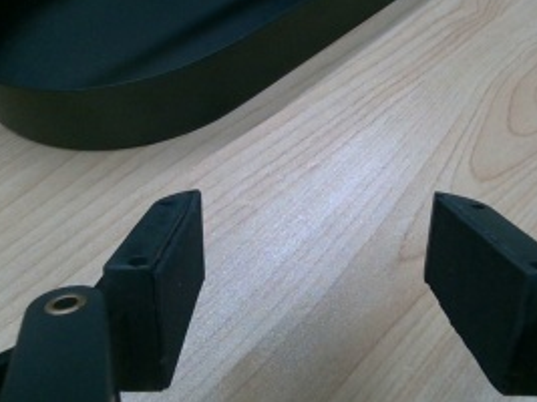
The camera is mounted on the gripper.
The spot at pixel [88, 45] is 0.0 cm above the table.
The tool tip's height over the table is 3.1 cm.
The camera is 12.6 cm above the table.
